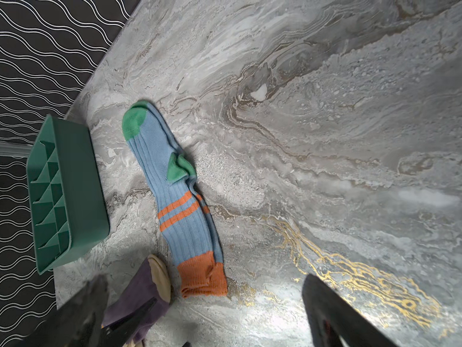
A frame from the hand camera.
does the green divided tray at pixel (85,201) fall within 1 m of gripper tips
Yes.

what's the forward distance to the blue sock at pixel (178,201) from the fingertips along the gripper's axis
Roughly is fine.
20 cm.

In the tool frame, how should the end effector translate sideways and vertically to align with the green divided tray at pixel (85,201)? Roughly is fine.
26 cm to the left / 16 cm down.

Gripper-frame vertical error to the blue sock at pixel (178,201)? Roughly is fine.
9 cm down.

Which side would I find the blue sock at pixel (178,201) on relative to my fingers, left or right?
Left.

